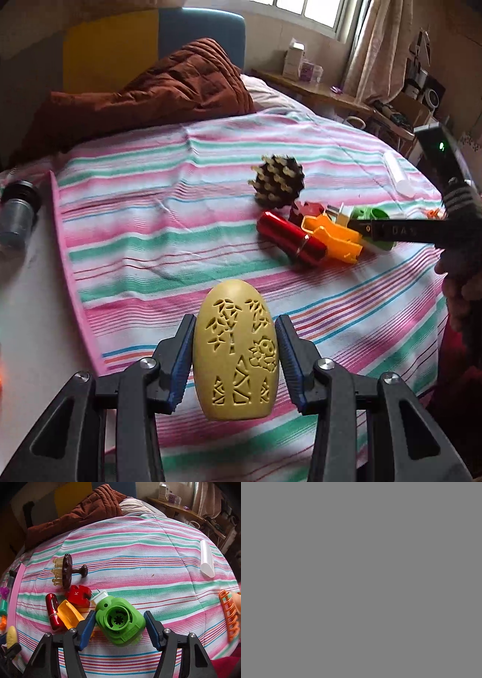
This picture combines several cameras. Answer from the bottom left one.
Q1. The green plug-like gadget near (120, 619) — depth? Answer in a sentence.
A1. The green plug-like gadget near (120, 619) has a depth from the camera of 10.0 cm.

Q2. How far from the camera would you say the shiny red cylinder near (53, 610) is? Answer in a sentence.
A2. The range from the camera to the shiny red cylinder near (53, 610) is 11.5 cm.

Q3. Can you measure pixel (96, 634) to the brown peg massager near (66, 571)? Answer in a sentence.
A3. From pixel (96, 634) to the brown peg massager near (66, 571) it is 10.4 cm.

